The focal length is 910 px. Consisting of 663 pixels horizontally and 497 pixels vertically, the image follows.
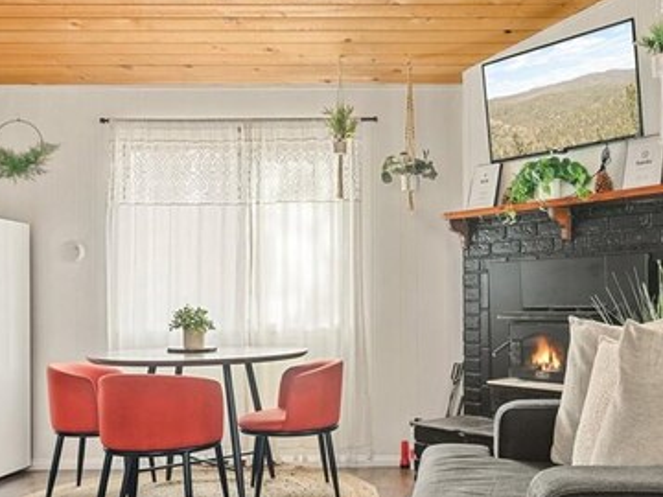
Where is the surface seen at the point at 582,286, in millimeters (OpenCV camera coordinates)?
(1305, 196, 4683)

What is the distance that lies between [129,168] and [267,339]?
1.42m

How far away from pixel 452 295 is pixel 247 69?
191cm

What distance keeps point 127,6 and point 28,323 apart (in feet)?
7.02

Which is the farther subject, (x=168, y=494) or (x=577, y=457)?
(x=168, y=494)

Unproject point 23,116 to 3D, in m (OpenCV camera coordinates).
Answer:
(-1.99, -0.84, 6.04)

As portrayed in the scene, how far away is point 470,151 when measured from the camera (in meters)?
5.55

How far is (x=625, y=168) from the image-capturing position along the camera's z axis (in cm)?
442

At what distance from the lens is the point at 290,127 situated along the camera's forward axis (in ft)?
19.5

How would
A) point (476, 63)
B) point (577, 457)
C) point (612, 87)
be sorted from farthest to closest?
point (476, 63) > point (612, 87) > point (577, 457)

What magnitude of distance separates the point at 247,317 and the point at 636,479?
4.37 meters

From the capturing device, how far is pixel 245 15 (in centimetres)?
501

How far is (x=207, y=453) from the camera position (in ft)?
19.3

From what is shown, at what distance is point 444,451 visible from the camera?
2.98m

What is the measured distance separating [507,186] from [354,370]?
5.00 feet

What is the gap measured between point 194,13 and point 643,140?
96.0 inches

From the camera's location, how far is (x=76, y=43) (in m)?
5.41

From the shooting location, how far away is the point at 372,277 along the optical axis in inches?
230

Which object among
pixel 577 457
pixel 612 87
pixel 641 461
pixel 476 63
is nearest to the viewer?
pixel 641 461

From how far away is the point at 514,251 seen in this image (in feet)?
16.9

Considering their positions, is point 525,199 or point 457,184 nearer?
point 525,199

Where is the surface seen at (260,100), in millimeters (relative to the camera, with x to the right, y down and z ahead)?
(-456, -957, 6004)

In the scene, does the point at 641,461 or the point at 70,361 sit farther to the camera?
the point at 70,361
